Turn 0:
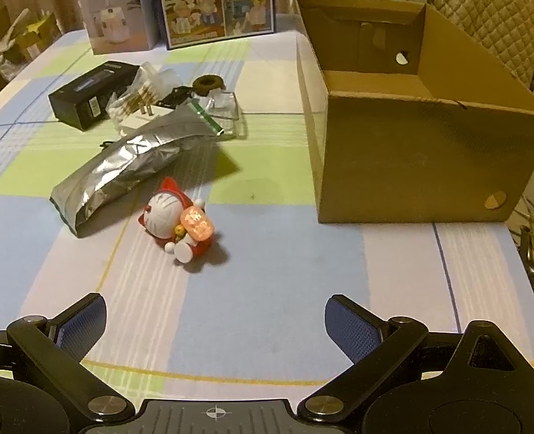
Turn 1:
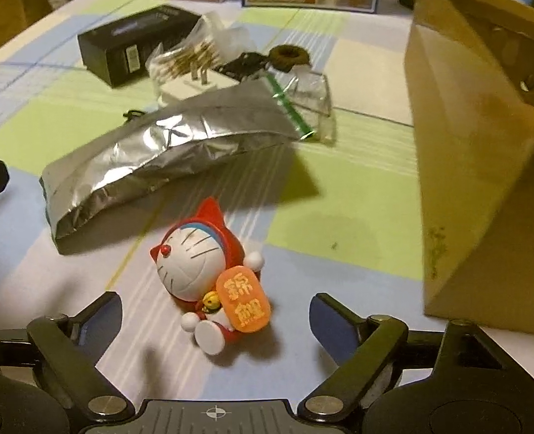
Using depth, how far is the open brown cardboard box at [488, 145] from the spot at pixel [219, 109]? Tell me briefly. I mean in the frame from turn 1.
Roughly 16 cm in a straight line.
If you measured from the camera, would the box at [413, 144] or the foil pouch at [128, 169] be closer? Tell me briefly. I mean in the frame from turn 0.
The box, it seems.
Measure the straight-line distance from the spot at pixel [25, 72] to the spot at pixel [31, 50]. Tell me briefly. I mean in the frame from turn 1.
8 cm
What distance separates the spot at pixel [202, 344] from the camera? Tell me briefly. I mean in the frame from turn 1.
The depth is 17 cm.
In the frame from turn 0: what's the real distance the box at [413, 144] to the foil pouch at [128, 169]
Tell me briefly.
Approximately 25 cm.
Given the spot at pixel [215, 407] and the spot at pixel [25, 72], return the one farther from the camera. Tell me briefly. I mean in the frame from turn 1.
The spot at pixel [25, 72] is deeper.
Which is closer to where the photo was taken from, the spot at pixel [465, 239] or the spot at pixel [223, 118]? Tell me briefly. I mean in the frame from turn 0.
Going with the spot at pixel [465, 239].
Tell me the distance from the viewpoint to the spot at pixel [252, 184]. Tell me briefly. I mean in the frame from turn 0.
I'd estimate 38 cm.
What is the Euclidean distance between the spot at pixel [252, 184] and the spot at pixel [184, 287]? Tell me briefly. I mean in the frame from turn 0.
Looks like 14 cm.
